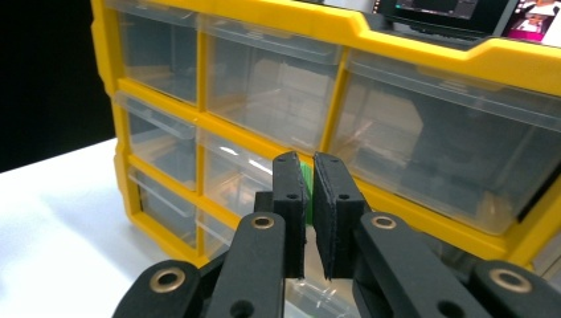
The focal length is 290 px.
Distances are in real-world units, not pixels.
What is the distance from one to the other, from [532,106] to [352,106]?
0.087 metres

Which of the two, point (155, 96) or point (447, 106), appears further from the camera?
point (155, 96)

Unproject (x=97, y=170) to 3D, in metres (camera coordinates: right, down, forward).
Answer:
(-0.325, 0.021, 0.509)

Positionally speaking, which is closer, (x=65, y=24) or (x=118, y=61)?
(x=118, y=61)

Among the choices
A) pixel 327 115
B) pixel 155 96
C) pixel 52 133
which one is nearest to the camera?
pixel 327 115

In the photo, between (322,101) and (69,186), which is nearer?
(322,101)

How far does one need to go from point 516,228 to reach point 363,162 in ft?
0.294

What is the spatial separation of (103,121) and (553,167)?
1131mm

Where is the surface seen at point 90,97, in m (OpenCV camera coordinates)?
(-0.606, -0.196, 0.914)

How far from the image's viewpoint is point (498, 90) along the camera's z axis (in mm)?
132

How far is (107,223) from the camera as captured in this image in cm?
41.0

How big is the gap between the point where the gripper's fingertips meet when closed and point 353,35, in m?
0.091

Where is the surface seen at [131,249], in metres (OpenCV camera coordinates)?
(-0.196, 0.120, 0.378)

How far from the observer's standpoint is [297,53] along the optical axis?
17.8 cm

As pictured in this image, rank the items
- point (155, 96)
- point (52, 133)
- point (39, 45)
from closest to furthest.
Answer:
point (155, 96)
point (39, 45)
point (52, 133)

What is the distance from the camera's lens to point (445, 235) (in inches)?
6.83

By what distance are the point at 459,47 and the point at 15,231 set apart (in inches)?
20.44

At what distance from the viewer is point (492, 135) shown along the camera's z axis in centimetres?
14.8

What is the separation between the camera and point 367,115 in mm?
180

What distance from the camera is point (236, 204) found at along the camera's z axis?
0.918 feet

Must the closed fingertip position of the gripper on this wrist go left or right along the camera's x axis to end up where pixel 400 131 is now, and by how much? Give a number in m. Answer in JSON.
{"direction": "right", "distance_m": 0.064}

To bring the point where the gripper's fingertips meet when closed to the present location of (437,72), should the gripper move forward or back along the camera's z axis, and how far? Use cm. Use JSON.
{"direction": "forward", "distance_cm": 2.9}

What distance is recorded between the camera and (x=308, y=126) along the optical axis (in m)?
0.206

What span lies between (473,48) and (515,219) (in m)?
0.096

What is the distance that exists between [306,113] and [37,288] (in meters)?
0.355

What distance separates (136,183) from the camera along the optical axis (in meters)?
0.355

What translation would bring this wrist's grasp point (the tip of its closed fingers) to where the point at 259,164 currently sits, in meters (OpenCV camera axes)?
(-0.025, -0.001, 0.123)
